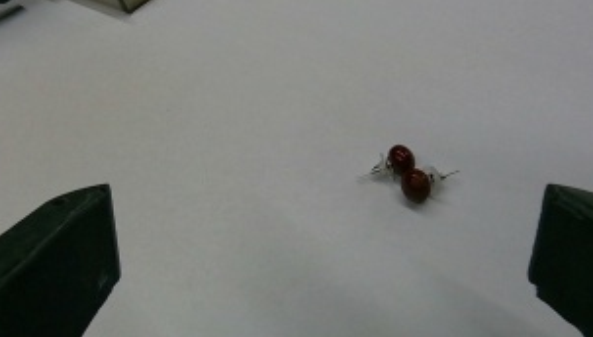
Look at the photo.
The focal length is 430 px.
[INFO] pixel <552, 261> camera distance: 8.3 centimeters
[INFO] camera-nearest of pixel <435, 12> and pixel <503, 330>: pixel <503, 330>
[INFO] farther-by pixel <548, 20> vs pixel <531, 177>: 5.6 centimeters
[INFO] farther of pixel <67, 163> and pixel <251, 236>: pixel <67, 163>
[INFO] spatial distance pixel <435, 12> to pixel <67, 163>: 19.9 centimeters
